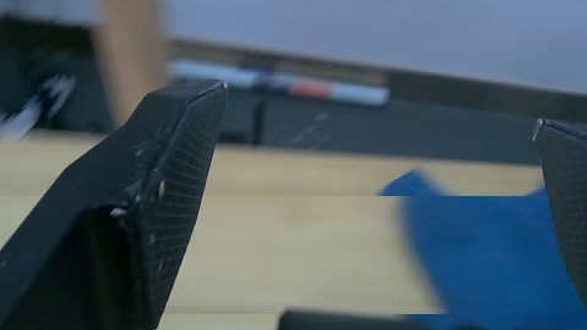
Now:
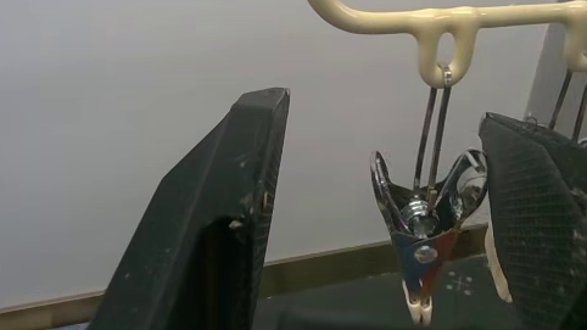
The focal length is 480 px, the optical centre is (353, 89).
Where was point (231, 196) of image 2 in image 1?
on the gripper
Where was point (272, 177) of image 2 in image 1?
on the gripper
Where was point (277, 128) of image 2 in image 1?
on the gripper
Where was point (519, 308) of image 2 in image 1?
on the gripper
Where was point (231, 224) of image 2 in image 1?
on the gripper
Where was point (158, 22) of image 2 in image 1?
out of view
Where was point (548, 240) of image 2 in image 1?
on the gripper
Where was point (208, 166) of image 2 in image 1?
on the gripper
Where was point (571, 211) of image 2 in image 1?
on the gripper
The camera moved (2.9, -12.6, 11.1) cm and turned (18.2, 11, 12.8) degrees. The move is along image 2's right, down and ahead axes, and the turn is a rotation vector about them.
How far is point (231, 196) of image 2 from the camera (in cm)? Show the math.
Same point in image 1: it moves with the camera, so can't triangulate
Depth by eye ≈ 6.7 cm
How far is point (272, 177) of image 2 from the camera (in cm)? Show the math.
Same point in image 1: it moves with the camera, so can't triangulate
Depth by eye ≈ 7.8 cm
